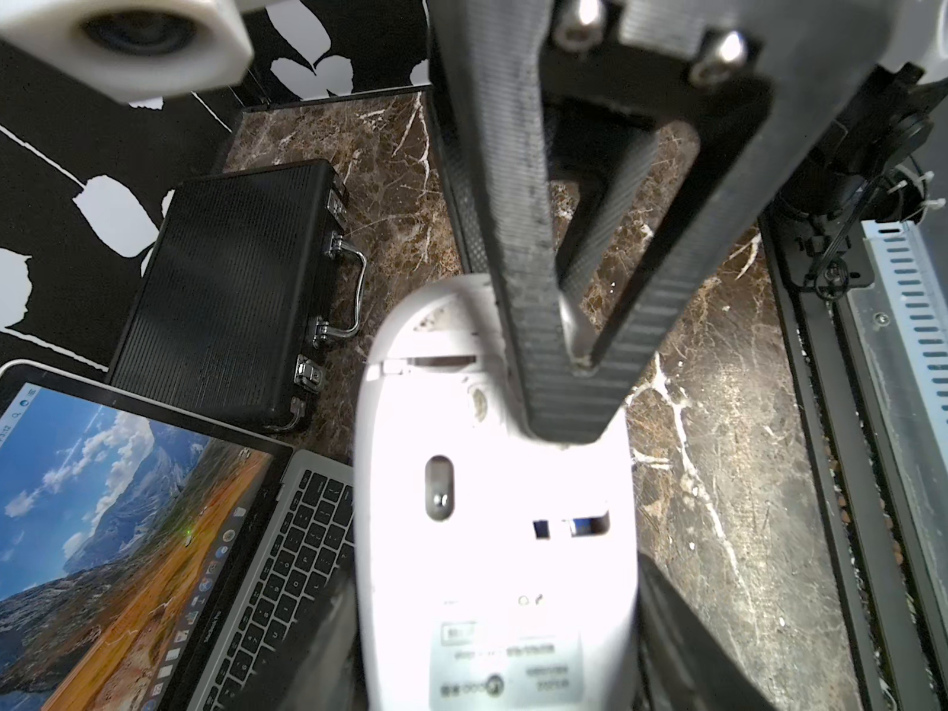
forward reach from the gripper tips to the laptop near (147, 537)	5.9 inches
the laptop near (147, 537) horizontal offset from tool tip	10.7 inches to the left
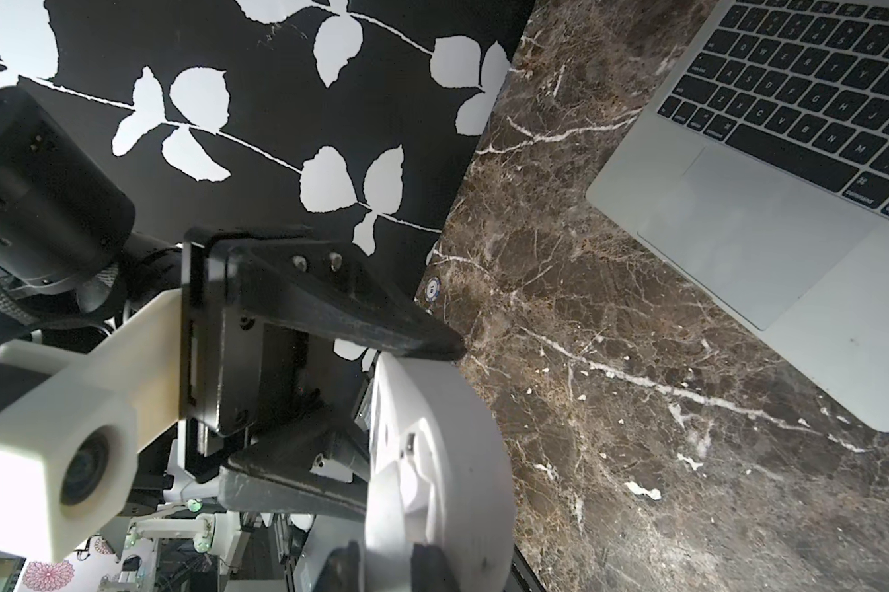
forward reach from the gripper tips to the laptop near (810, 170)	10.1 inches
the laptop near (810, 170) horizontal offset from tool tip	11.7 inches to the right
